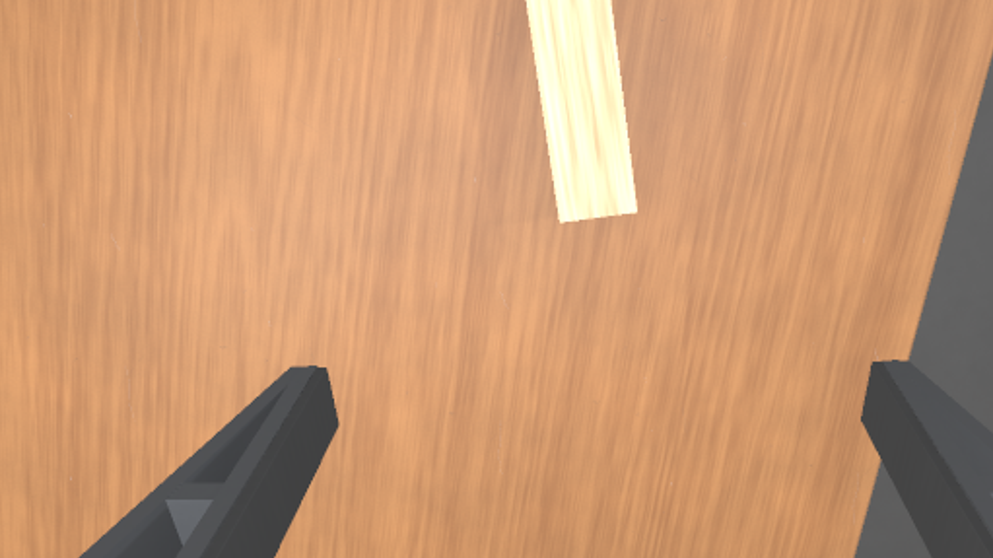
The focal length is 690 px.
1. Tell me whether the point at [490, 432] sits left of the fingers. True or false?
True.
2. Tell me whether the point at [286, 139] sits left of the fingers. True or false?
True.
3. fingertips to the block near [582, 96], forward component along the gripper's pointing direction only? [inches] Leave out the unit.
7.8
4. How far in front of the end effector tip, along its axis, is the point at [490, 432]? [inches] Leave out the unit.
7.0
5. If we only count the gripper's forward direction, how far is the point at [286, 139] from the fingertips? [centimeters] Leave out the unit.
21.1
